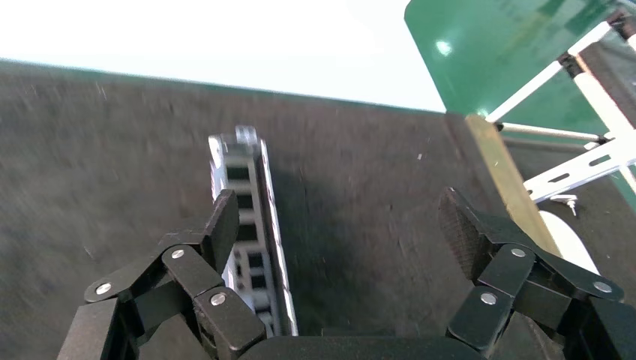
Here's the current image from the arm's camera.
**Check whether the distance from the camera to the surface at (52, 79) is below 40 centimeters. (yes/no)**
Yes

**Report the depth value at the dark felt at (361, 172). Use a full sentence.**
From the viewpoint of this photo, the dark felt at (361, 172) is 26.3 centimeters away.

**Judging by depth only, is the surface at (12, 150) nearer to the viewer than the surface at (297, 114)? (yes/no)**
Yes

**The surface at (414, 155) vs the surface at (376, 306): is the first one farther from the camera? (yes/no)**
Yes

